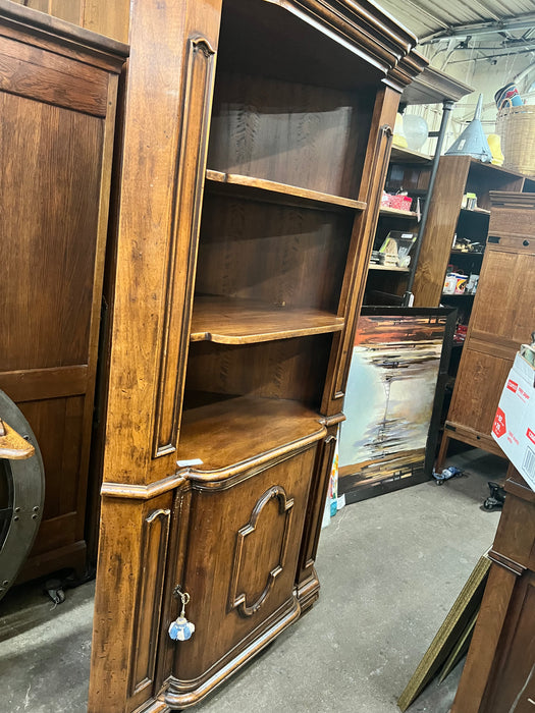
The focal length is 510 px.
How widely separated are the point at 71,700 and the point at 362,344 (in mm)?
1971

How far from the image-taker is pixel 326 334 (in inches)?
73.7

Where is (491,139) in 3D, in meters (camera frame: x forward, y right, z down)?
(3.62, 1.60, -1.55)

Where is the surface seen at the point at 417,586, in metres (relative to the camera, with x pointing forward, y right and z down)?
(2.23, 0.66, 1.01)

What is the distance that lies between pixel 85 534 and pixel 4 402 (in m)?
0.71

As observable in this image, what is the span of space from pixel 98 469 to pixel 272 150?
4.21 feet

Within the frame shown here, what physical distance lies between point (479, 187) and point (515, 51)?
1801mm

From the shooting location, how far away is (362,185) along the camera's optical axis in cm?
165

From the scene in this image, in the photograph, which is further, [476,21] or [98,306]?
[476,21]

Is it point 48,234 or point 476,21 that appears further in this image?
point 476,21

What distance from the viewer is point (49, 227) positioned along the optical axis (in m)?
1.57

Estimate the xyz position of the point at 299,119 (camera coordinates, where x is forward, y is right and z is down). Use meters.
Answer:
(1.65, 0.10, -0.77)

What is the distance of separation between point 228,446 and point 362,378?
1453 mm

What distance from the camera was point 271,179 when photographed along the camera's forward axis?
5.48 ft

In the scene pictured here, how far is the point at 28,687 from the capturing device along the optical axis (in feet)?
4.99

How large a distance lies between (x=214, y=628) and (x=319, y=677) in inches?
18.4

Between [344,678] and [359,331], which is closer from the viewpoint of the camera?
[344,678]

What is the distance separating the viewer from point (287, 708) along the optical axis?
1.55 meters

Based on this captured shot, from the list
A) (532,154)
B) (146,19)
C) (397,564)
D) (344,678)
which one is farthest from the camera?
(532,154)

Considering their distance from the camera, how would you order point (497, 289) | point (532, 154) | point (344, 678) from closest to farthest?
1. point (344, 678)
2. point (497, 289)
3. point (532, 154)

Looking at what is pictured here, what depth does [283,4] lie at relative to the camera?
1153 millimetres

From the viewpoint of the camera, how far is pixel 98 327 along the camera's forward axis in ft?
5.68

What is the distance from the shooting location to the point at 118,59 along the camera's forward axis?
1554mm
